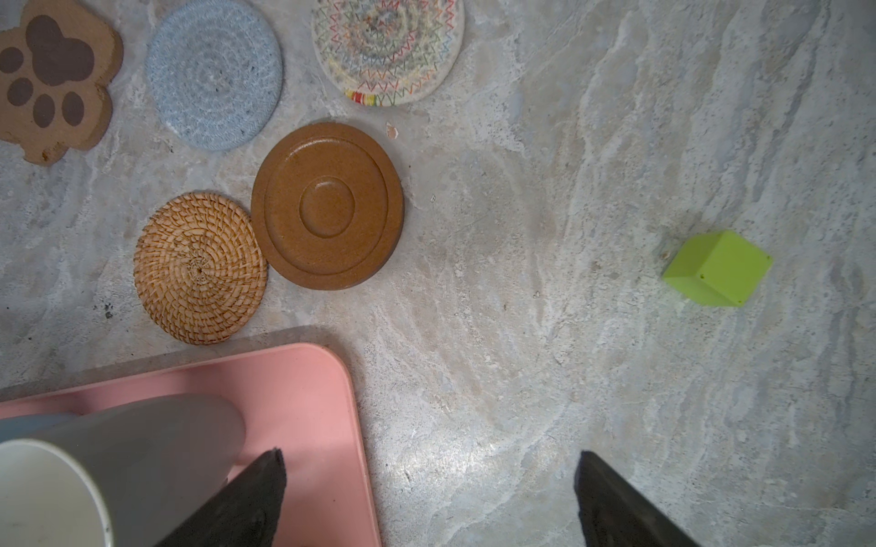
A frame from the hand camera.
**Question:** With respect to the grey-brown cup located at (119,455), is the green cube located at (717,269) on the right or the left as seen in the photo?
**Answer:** right

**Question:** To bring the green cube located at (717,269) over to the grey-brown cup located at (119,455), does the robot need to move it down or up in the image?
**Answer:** down

